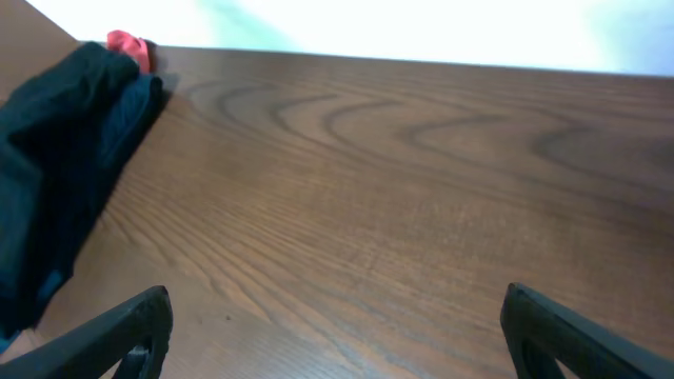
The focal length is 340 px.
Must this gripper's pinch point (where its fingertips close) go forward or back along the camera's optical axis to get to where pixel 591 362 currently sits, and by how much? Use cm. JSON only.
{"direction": "back", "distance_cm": 3.3}

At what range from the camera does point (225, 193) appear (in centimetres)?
45.6

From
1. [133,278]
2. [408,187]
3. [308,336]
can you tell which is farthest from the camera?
[133,278]

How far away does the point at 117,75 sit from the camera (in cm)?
56.6

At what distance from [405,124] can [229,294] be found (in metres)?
0.282

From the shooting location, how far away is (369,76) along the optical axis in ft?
1.464

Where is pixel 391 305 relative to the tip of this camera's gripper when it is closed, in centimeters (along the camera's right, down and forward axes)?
(5.4, 7.6, 22.7)

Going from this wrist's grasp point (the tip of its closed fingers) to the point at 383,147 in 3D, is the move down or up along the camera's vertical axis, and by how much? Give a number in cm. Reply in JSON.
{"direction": "up", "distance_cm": 8.1}

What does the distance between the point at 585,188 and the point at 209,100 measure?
1.684ft

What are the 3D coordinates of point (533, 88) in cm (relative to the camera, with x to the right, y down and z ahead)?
(20.9, -10.4, 35.5)

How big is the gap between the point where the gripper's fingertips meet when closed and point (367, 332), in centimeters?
24.8

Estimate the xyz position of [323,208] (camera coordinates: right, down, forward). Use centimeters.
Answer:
(-1.1, 2.4, 39.1)

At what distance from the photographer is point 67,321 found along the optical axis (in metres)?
0.468

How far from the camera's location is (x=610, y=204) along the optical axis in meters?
0.288

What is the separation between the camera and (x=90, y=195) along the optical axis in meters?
0.523

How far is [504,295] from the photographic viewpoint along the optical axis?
0.954ft

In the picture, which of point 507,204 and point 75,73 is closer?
point 507,204

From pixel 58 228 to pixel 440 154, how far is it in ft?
1.778

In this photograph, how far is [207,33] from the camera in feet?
1.872

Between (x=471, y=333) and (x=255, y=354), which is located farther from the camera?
(x=255, y=354)

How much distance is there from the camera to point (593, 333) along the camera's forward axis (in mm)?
66

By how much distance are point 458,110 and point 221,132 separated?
1.089ft

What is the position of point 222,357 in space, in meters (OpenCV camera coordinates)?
(-0.119, 0.181, 0.363)

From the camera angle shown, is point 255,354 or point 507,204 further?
point 255,354

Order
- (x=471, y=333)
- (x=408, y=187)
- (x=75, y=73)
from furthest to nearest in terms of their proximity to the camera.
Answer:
(x=75, y=73), (x=408, y=187), (x=471, y=333)

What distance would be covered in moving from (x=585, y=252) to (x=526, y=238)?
0.145 ft

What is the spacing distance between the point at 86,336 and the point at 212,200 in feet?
1.341
